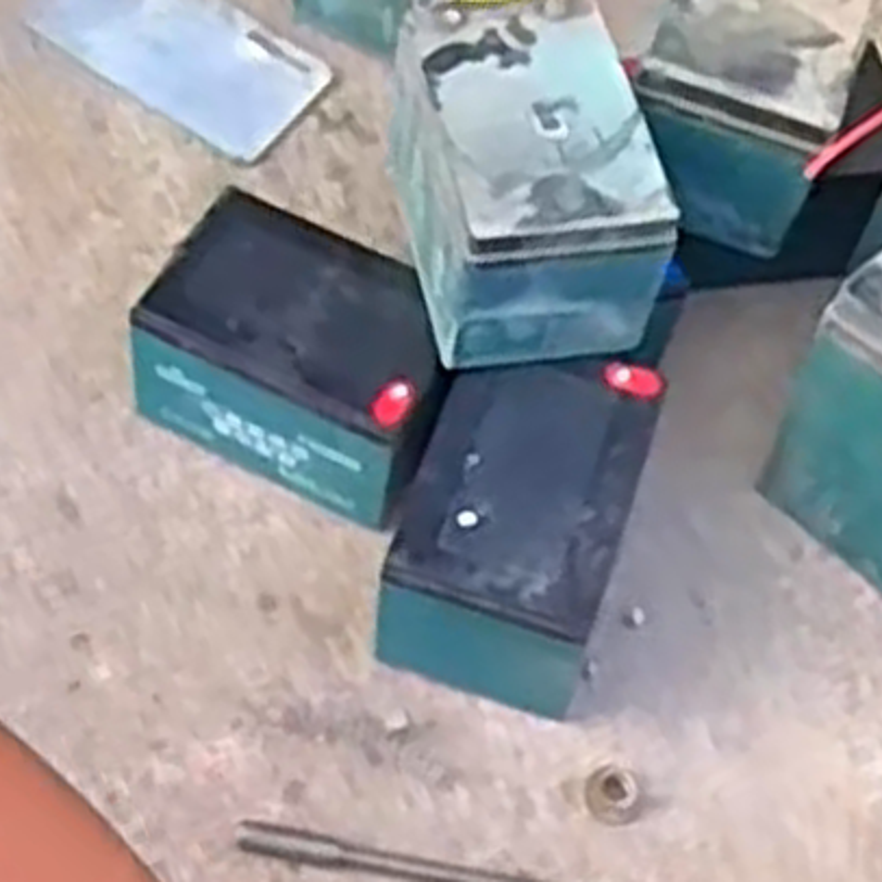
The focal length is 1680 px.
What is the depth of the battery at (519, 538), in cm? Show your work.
Edge pixels: (558, 363), (463, 691)
Actual span ~ 16.7 cm
Apparent span = sqrt((558 - 463)**2 + (691 - 363)**2) = 341 px
Distance from the camera = focal length * actual span / apparent span = 1680 * 16.7 / 341 = 82.3 cm
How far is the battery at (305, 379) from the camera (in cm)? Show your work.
Edge pixels: (138, 300), (427, 439)
Actual span ~ 16.5 cm
Apparent span = sqrt((427 - 138)**2 + (439 - 300)**2) = 321 px
Distance from the camera = focal length * actual span / apparent span = 1680 * 16.5 / 321 = 86.4 cm
